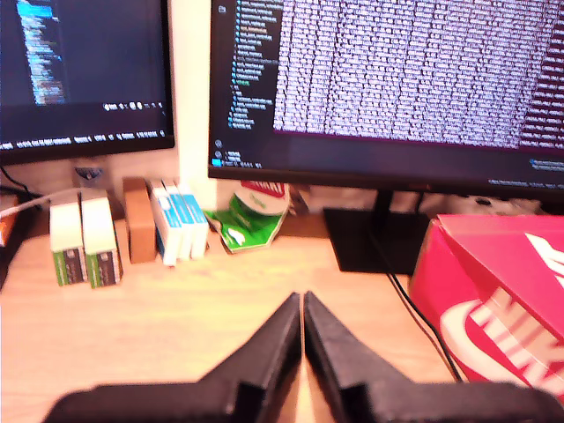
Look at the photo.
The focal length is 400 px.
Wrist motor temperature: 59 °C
Operator: Say the depth of the shoebox at (502,292). (in centimetres)
Robot: 36.3cm
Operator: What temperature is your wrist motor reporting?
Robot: 59 °C
Operator: The spot at (268,297) — depth? (in centimetres)
Robot: 48.3cm
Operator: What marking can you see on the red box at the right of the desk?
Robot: It has large white lettering and a white swoosh-like shape on it.
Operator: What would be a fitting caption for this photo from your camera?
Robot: A wooden desk with two monitors, a row of small boxes and a red box, seen past a dark gripper.
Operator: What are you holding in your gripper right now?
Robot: Nothing; the gripper is empty.
Operator: The spot at (49,136) — depth? (in centimetres)
Robot: 45.8cm
